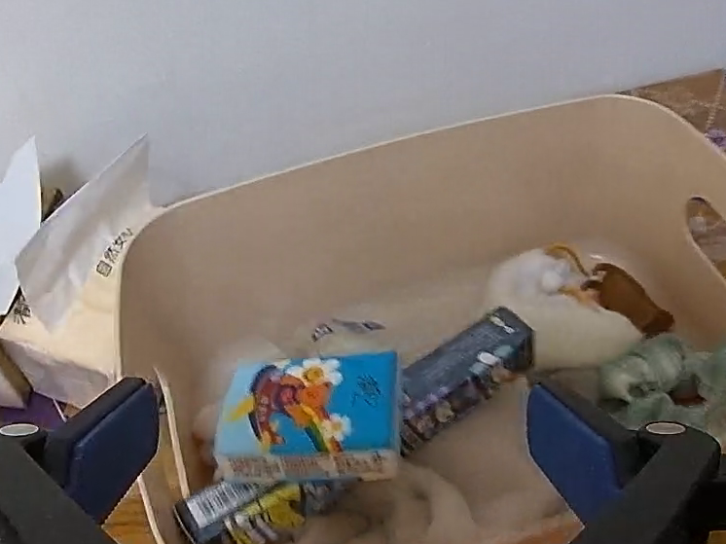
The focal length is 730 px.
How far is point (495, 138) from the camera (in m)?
0.363
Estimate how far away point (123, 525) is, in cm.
33.7
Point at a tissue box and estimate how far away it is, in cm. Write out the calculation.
Position in the image: (310, 416)
Endpoints: (219, 418), (398, 415)
Size in pixels = sqrt((398 - 219)^2 + (418 - 415)^2) = 179 px
Real size ≈ 6.4 cm
Depth = focal length * real size / size in pixels = 730 * 6.4 / 179 = 26.1 cm
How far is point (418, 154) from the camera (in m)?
0.357
